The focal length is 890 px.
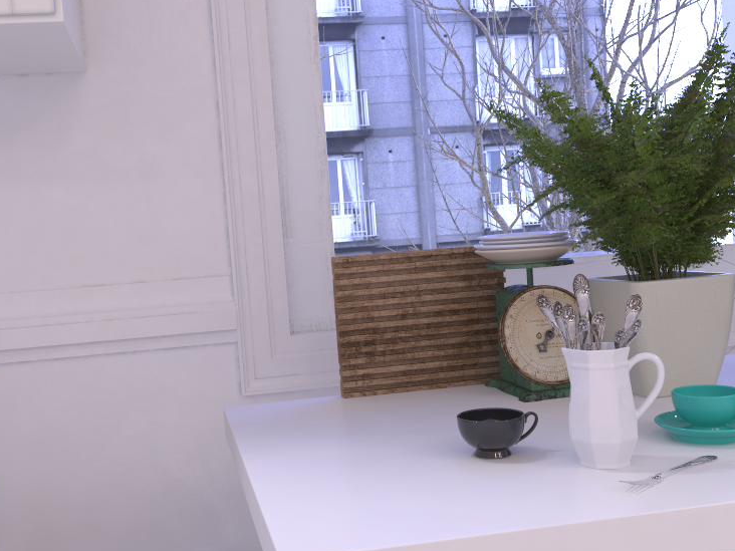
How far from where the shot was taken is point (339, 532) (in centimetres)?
82

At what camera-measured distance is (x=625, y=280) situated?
4.75ft

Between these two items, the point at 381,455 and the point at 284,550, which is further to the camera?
the point at 381,455

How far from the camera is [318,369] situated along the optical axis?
1.78 m

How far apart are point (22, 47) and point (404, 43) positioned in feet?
13.2

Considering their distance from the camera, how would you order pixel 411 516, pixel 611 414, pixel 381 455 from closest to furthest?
pixel 411 516 < pixel 611 414 < pixel 381 455

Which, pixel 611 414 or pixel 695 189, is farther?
pixel 695 189

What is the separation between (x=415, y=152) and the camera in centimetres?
528

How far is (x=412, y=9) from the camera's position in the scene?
17.2ft

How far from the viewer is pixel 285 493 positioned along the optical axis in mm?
954

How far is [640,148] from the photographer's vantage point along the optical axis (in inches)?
48.4

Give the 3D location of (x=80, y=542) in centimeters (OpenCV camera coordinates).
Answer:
(-56, 52, 169)

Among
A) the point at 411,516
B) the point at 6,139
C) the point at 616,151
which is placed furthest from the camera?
the point at 6,139

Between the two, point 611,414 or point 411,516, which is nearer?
point 411,516

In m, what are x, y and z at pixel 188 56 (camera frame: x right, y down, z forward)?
(-0.35, -0.42, 1.71)

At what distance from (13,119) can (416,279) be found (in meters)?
0.82

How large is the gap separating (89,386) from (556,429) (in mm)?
934

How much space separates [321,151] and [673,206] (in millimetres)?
755

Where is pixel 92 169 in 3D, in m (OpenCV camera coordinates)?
(-0.53, -0.20, 1.68)

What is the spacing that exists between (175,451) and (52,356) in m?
0.30

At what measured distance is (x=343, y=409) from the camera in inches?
54.5

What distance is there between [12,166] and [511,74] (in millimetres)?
2549

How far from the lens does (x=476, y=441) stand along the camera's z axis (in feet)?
3.40
